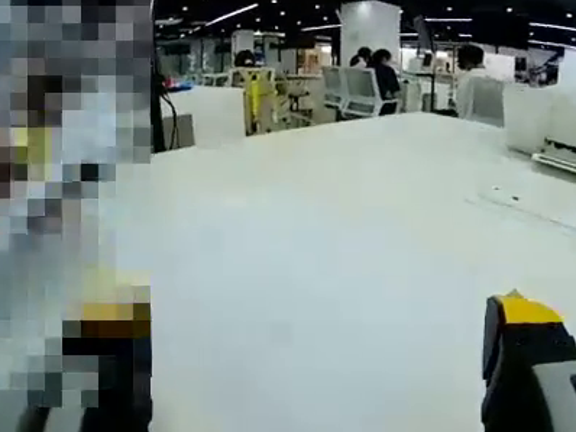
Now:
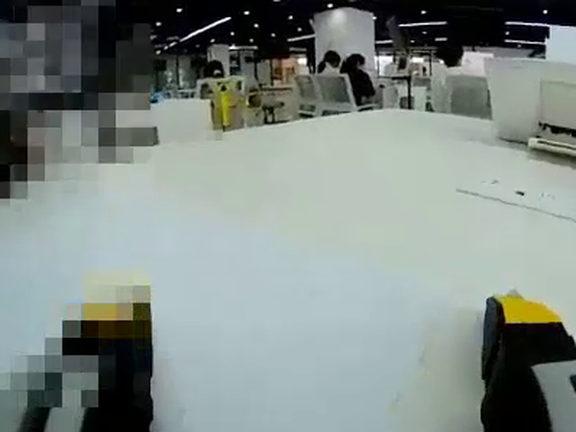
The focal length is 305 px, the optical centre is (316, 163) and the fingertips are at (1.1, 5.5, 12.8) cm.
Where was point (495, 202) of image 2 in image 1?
[497, 210]
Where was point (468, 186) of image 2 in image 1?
[478, 193]
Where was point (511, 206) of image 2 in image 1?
[510, 214]
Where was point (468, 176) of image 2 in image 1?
[479, 185]
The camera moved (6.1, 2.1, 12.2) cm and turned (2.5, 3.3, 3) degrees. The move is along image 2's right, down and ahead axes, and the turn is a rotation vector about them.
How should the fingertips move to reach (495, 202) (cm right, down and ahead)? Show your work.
In image 1: (497, 210)
Lens distortion: too large to triangulate
Estimated depth ~ 22.4 cm
Right of the camera ~ 15.1 cm
Down from the camera ~ 3.3 cm
From the fingertips = (right, down, depth) - fingertips = (15.1, 3.3, 22.4) - (1.1, 5.5, 12.8) = (14.0, -2.2, 9.6) cm
Between the fingers? no
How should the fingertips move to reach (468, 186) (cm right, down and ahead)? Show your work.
In image 1: (478, 193)
Lens distortion: too large to triangulate
Estimated depth ~ 26.3 cm
Right of the camera ~ 14.4 cm
Down from the camera ~ 2.2 cm
From the fingertips = (right, down, depth) - fingertips = (14.4, 2.2, 26.3) - (1.1, 5.5, 12.8) = (13.3, -3.3, 13.5) cm
Between the fingers? no
